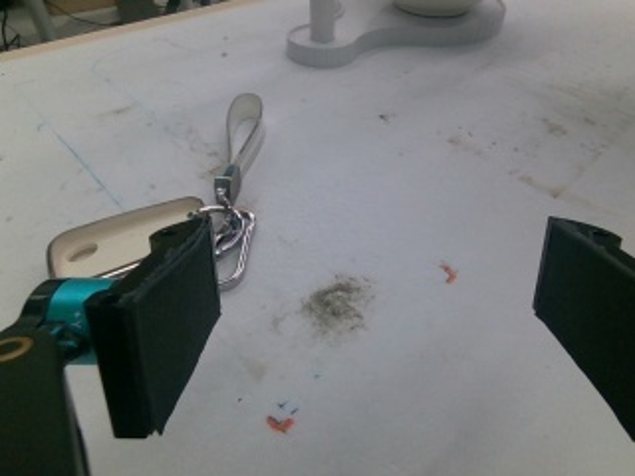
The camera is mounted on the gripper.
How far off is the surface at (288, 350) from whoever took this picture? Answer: 6.6 inches
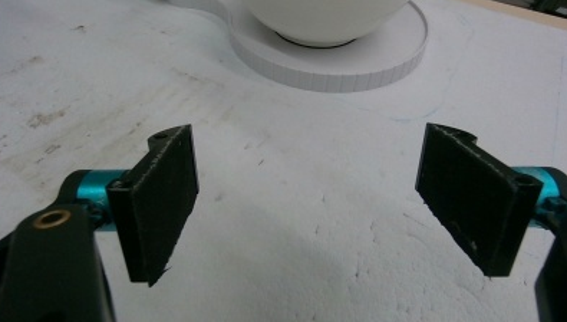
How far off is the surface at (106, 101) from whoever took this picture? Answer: 8.4 inches
